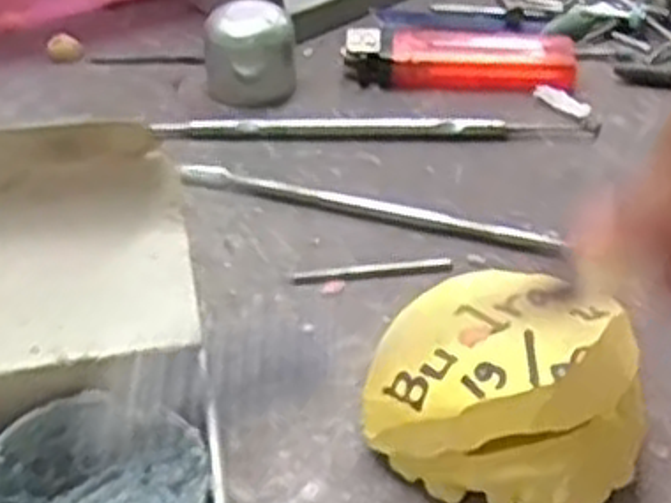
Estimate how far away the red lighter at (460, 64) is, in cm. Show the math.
Edges: (341, 56), (578, 65)
True size ≈ 8.2 cm
Size in the image = √((578 − 341)² + (65 − 56)²) = 237 px
Focal length ≈ 1140 px
Depth = focal length × true size / size in the image = 1140 × 8.2 / 237 = 39.4 cm
